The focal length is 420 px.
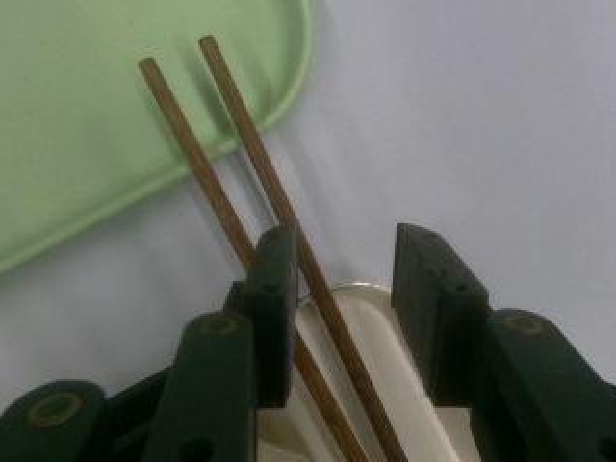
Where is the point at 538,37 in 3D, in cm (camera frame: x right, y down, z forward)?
(8.3, -6.9, 14.9)

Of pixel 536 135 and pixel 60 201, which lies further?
pixel 536 135

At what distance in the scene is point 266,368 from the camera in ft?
0.24

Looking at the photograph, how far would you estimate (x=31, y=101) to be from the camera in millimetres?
121

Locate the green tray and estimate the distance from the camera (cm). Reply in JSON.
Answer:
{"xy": [47, 124], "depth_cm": 12.3}

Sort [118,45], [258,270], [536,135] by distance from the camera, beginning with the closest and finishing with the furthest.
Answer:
[258,270]
[118,45]
[536,135]

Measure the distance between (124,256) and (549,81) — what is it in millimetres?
161

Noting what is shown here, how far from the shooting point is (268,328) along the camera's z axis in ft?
0.24

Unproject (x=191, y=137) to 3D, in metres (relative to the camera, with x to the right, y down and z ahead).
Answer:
(-0.035, -0.028, 0.127)

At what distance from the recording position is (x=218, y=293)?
0.14 metres

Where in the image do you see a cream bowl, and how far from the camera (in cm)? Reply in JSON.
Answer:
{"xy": [384, 337], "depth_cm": 15.1}

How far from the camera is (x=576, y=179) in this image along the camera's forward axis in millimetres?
158

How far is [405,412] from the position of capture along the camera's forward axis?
0.15m

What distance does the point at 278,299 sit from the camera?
7.2 centimetres

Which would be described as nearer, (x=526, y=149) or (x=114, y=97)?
(x=114, y=97)

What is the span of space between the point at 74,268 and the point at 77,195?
0.02 metres

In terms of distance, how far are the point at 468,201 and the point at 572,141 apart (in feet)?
0.16

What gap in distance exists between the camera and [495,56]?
147mm
